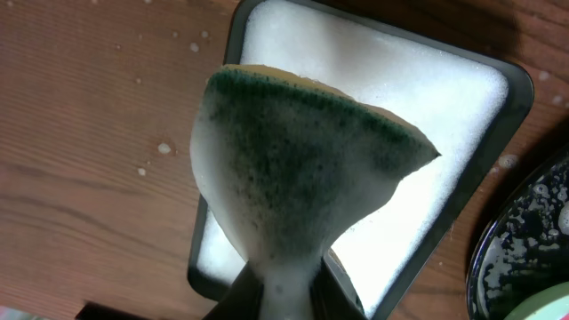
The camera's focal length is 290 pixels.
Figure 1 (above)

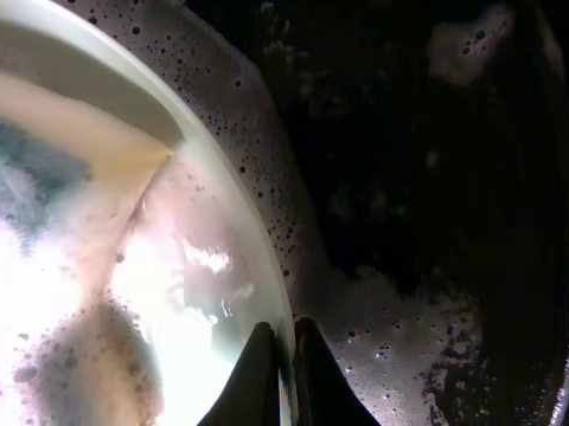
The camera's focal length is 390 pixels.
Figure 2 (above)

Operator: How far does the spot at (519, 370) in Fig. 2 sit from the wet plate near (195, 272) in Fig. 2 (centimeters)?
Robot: 9.0 centimeters
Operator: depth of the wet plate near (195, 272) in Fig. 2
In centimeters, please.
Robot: 10.4 centimeters
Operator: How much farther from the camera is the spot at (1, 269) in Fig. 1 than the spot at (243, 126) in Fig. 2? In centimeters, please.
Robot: 27.2 centimeters
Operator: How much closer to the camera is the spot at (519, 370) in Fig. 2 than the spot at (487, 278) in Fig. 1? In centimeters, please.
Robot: 16.6 centimeters
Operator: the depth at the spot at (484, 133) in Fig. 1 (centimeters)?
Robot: 21.0 centimeters
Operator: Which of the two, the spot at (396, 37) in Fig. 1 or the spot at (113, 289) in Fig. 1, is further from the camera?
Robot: the spot at (113, 289) in Fig. 1
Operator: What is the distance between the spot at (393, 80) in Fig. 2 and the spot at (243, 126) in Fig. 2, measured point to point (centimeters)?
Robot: 3.8 centimeters
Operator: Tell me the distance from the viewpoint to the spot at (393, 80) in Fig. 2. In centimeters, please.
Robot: 9.3 centimeters
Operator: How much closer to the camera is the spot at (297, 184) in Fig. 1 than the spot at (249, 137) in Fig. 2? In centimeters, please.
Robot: 2.1 centimeters
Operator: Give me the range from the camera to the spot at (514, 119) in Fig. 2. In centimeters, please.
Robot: 9.4 centimeters
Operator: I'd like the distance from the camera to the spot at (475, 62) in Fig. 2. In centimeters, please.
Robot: 9.2 centimeters
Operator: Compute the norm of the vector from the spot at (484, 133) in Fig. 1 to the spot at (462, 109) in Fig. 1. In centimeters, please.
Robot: 3.0 centimeters
